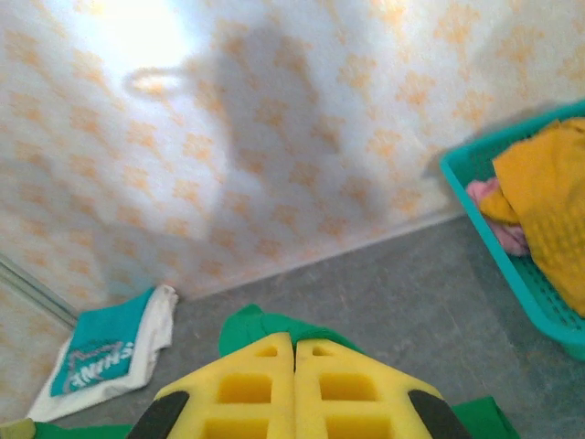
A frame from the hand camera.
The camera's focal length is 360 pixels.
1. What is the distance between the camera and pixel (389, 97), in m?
0.540 m
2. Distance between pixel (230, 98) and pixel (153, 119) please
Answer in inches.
5.4 in
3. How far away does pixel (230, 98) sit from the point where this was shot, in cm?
55.5 cm
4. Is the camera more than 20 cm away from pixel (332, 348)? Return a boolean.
False
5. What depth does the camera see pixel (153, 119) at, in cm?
58.2 cm
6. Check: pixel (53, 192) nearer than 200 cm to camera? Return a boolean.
True
